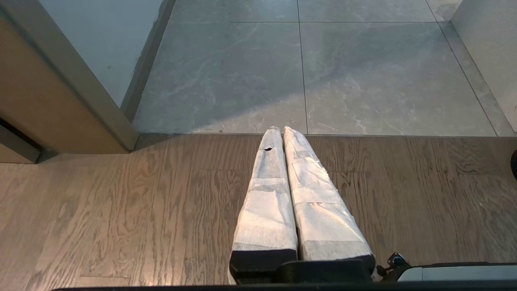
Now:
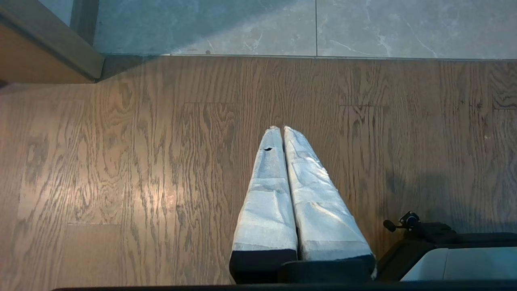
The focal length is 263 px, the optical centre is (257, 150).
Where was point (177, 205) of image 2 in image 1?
[185, 258]
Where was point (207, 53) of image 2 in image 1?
[220, 132]
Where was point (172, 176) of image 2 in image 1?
[183, 231]
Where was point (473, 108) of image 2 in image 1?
[441, 173]
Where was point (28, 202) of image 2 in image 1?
[48, 254]
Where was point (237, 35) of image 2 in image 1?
[244, 119]
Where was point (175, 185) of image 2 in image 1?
[185, 239]
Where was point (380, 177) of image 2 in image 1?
[370, 232]
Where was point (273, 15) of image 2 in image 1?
[272, 106]
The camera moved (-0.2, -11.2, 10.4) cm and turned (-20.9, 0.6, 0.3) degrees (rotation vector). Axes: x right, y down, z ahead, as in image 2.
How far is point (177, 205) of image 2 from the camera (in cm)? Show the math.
Match in image 1: (185, 258)
Lens distortion: small
With the camera's turn undone = (185, 258) rotated by (20.9, -0.6, -0.3) degrees = (188, 157)
Shift in y = 157 - 205 = -48 px
Pixels from centre = 157 - 150 = 7 px
Depth = (focal length * move down - pixels from centre * move ahead) / shift = (263 * (-11.2) - 7 * 10.4) / (-48) = (-2945.6 - 72.8) / (-48) = -3018.4 / (-48) = 62.9 cm
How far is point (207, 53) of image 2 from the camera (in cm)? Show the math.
Match in image 1: (220, 132)
Lens distortion: small
With the camera's turn undone = (220, 132) rotated by (20.9, -0.6, -0.3) degrees = (213, 29)
Shift in y = 29 - 53 = -24 px
Pixels from centre = 29 - 150 = -121 px
Depth = (focal length * move down - pixels from centre * move ahead) / shift = (263 * (-11.2) - (-121) * 10.4) / (-24) = (-2945.6 - (-1258.4)) / (-24) = -1687.2 / (-24) = 70.3 cm
